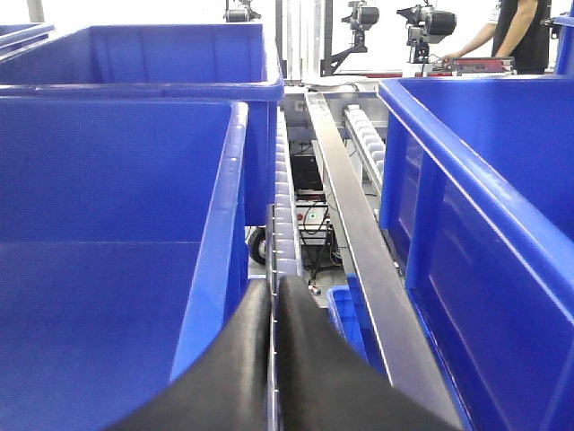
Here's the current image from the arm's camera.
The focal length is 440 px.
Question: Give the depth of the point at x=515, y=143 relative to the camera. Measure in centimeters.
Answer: 47.8 cm.

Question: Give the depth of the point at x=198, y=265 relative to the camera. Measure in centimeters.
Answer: 19.6 cm.

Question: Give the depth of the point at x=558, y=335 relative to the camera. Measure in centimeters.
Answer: 19.9 cm.

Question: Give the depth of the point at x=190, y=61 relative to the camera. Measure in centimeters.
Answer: 87.2 cm.

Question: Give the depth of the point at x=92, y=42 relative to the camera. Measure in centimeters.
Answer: 83.2 cm.

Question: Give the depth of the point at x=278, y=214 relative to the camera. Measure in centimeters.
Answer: 56.3 cm.

